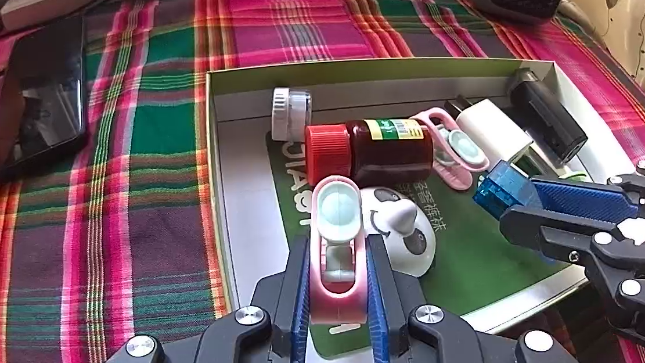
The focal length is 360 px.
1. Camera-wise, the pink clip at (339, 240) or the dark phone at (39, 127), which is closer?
pink clip
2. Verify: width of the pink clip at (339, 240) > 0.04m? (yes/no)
no
